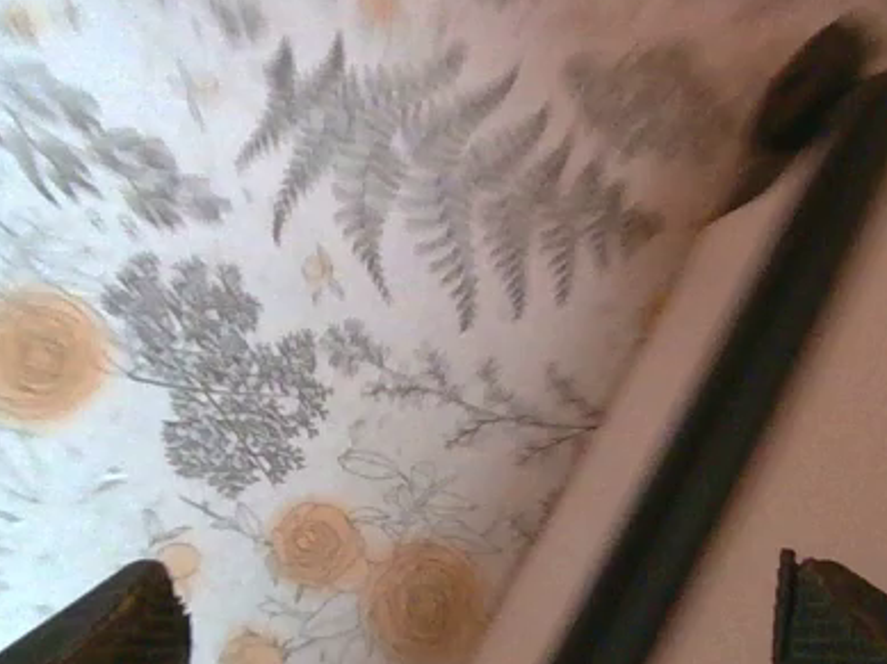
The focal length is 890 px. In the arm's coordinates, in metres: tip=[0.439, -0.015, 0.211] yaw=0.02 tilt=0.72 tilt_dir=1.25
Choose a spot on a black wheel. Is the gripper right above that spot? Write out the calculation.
Black wheel: at (808, 85)
Going straight down, the gripper lands at: (302, 530)
Error right in the image ≈ 0.181 m
Error up in the image ≈ 0.163 m
Image right, in the arm's axes = (cos(yaw), sin(yaw)) = (cos(0.02), sin(0.02)) = (1.000, 0.020)
Image up, in the arm's axes = (-sin(yaw), cos(yaw)) = (-0.020, 1.000)
Move = error right × image right + error up × image up = 0.181 × (1.000, 0.020) + 0.163 × (-0.020, 1.000) = (0.178, 0.167) m
Target = tip + move = (0.439, -0.015) + (0.178, 0.167) = (0.617, 0.152) m
Length of the move = √(0.178² + 0.167²) = 0.244 m
Lined up (within 0.02 m)? 0.244 ≥ 0.02, so no
